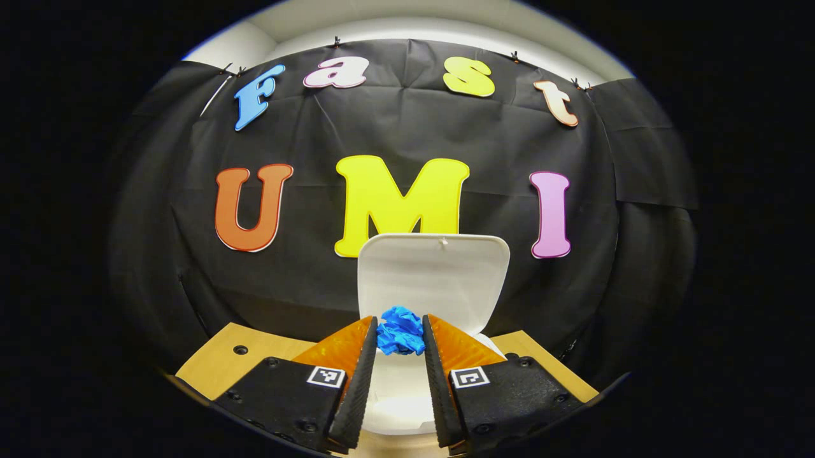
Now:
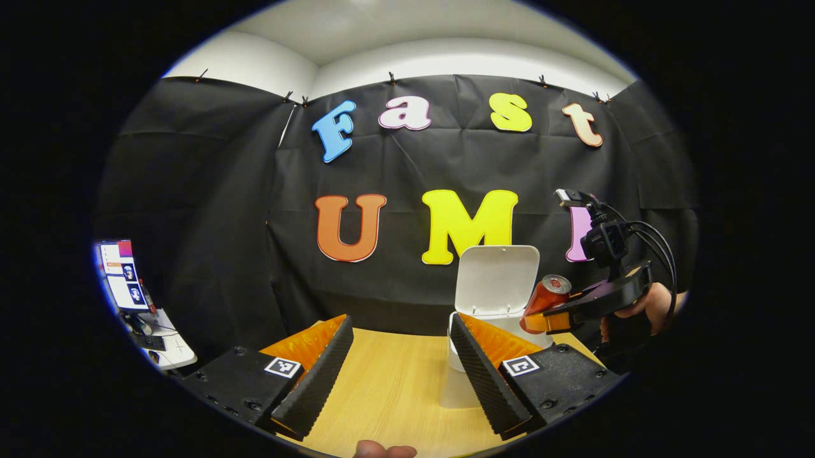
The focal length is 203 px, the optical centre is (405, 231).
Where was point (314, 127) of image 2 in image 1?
[237, 94]
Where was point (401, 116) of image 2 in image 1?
[331, 74]
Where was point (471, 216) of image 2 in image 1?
[402, 192]
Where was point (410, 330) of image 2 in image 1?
hidden
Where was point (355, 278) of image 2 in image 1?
[256, 273]
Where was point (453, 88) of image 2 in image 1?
[403, 49]
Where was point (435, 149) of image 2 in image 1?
[363, 107]
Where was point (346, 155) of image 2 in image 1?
[258, 120]
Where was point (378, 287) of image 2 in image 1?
[283, 287]
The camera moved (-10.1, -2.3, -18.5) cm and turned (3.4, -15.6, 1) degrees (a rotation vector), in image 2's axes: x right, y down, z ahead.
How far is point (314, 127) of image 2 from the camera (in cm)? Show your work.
In image 1: (237, 94)
Lens distortion: too large to triangulate
Depth: about 76.1 cm
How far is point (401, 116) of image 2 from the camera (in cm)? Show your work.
In image 1: (331, 74)
Lens distortion: too large to triangulate
Depth: about 70.4 cm
